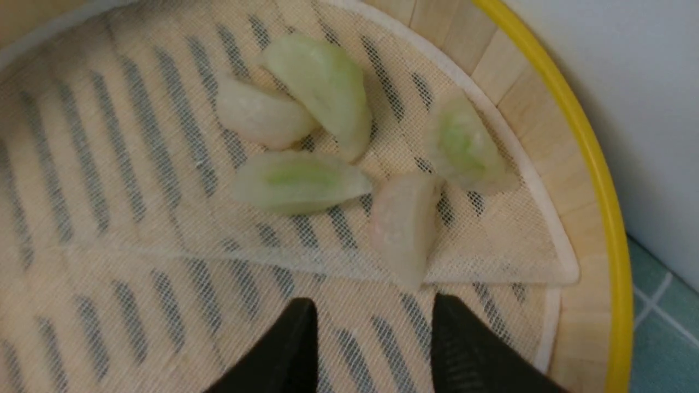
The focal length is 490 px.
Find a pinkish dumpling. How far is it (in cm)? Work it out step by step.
Location: (403, 225)
Edges: (397, 283), (410, 172)
Apparent size = sqrt((410 - 397)^2 + (283 - 172)^2) = 112 px
Physical size ≈ 4.6 cm
Distance = focal length * physical size / apparent size = 490 * 4.6 / 112 = 20.1 cm
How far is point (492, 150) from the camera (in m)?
0.206
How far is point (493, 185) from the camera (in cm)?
20.9
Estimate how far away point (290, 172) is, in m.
0.201
